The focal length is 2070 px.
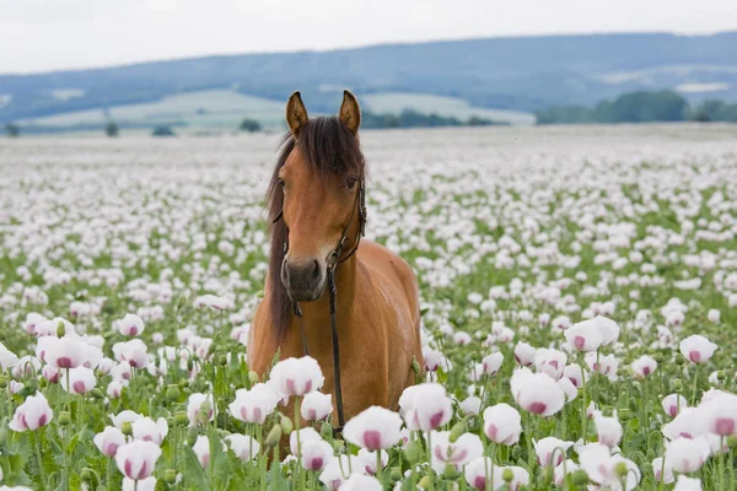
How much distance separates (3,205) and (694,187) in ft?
48.6

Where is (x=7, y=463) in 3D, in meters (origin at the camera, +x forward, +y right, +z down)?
(7.62, -1.32, 0.80)

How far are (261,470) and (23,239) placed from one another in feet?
85.7

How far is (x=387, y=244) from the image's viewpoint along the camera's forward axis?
29547 mm

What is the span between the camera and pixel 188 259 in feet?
99.2

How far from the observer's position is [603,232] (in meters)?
30.7

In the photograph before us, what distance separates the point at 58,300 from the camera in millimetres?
23047

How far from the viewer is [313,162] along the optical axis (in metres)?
9.30

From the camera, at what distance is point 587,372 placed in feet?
36.8

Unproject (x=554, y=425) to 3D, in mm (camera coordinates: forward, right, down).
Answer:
(9977, 896, 866)

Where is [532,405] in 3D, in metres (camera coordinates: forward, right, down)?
(6.45, 0.51, 0.50)

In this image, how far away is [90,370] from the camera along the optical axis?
860cm

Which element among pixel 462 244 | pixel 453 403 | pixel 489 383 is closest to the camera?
pixel 453 403

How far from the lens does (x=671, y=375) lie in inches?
629

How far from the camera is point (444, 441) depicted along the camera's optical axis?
594 centimetres

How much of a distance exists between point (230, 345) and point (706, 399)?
22.7ft

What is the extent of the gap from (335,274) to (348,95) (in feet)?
3.15

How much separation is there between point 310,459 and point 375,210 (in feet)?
108

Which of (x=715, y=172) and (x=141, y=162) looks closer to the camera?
(x=715, y=172)

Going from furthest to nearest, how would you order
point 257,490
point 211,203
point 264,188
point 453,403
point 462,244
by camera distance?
point 264,188 → point 211,203 → point 462,244 → point 453,403 → point 257,490

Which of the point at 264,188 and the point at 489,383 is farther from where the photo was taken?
the point at 264,188

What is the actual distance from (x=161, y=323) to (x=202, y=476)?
12.2 m
